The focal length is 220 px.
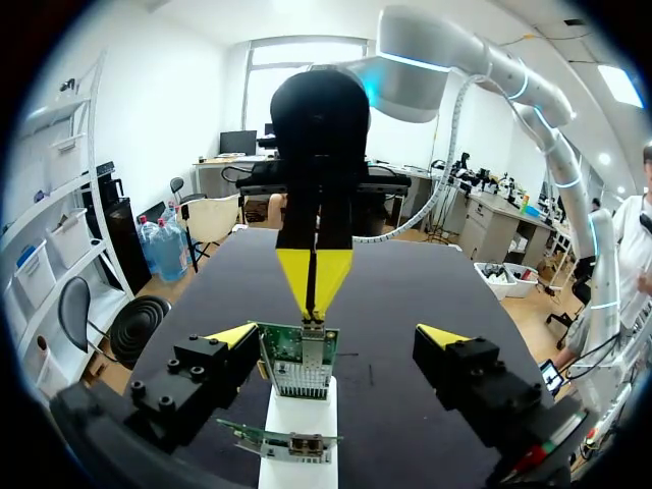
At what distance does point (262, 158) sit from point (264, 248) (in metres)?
2.132

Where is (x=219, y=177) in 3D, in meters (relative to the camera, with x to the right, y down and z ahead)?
(-1.650, -1.013, 2.603)

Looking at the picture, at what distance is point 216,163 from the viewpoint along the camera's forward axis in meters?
2.062

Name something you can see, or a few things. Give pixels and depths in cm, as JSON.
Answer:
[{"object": "optical module", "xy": [313, 328], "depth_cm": 13.4}, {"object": "network card", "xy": [301, 372], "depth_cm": 16.5}]

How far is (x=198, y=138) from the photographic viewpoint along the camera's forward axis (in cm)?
206.5

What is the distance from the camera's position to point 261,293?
14.55 inches

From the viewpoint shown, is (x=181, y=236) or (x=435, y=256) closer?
(x=435, y=256)

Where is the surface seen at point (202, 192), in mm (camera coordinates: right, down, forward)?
(-1809, -773, 2424)

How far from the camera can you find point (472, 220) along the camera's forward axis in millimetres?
1717

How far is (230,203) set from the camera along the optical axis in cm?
120.5

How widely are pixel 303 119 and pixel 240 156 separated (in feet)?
9.280

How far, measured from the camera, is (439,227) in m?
2.398

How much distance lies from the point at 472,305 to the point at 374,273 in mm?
233

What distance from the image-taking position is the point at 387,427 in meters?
0.183

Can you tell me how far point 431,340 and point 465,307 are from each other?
37.8 centimetres

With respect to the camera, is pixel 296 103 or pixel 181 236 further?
pixel 181 236

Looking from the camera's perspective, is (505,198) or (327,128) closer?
(327,128)

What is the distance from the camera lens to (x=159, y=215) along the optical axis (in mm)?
1630
